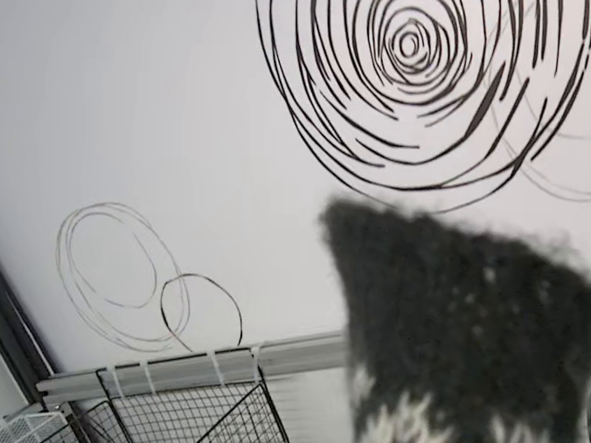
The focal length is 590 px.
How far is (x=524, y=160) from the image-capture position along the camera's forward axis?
1.714ft

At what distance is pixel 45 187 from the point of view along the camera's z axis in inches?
34.54

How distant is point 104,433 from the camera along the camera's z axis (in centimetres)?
93.4

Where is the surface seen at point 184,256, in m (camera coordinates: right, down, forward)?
(-0.124, 0.045, 0.793)

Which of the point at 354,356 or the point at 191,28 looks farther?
the point at 191,28

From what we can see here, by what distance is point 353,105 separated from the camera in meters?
0.605

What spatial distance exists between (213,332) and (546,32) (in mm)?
533

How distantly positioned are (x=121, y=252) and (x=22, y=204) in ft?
0.490

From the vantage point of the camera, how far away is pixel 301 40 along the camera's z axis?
0.616 meters

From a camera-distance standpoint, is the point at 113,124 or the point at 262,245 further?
the point at 113,124

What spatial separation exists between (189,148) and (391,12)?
0.282 metres

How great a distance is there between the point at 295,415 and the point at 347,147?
0.354 meters

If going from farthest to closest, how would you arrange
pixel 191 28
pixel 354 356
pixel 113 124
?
pixel 113 124 → pixel 191 28 → pixel 354 356

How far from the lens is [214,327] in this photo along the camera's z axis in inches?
31.82

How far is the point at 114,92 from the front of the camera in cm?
76.2

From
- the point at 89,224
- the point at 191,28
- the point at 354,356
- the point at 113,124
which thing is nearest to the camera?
the point at 354,356

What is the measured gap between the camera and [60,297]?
94.3cm

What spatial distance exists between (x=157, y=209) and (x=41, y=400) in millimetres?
370

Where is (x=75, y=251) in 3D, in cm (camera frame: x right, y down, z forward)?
(-26.7, 4.5, 89.2)

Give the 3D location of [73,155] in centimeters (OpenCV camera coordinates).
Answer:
(-24.4, -6.4, 83.1)

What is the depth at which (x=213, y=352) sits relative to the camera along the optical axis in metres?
0.760

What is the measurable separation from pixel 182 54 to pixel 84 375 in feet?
1.459

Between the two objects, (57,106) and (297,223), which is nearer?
(297,223)
